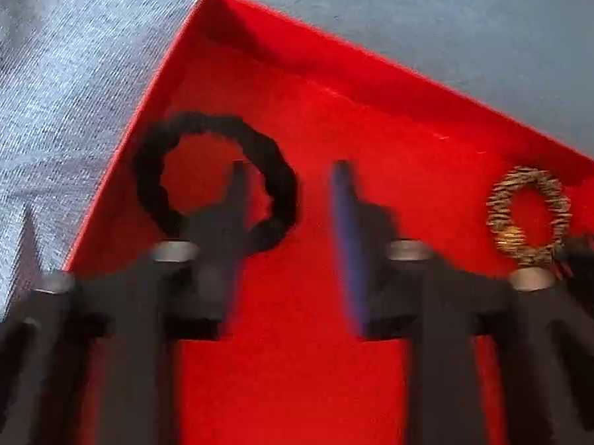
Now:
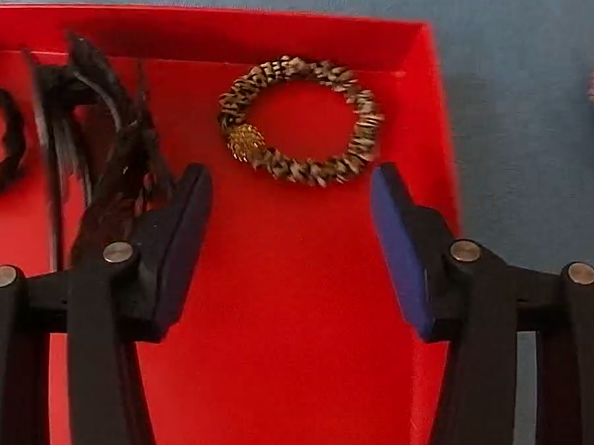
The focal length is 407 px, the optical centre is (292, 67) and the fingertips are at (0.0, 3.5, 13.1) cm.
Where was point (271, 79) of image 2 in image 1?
[515, 181]
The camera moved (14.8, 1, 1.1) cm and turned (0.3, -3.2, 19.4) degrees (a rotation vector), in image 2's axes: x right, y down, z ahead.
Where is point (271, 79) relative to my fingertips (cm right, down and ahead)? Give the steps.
Match in image 1: (515, 181)
Lens distortion: too large to triangulate
Depth by eye ≈ 16.8 cm
Right of the camera = (x − centre x) × depth ÷ focal length = (271 − 292) × 16.8 ÷ 407 = -0.9 cm
Down from the camera = (y − centre y) × depth ÷ focal length = (79 − 67) × 16.8 ÷ 407 = 0.5 cm
Offset = (right, down, depth) − fingertips = (-0.9, 0.5, 16.8) − (0.0, 3.5, 13.1) = (-0.9, -3.0, 3.7) cm
Between the fingers? no
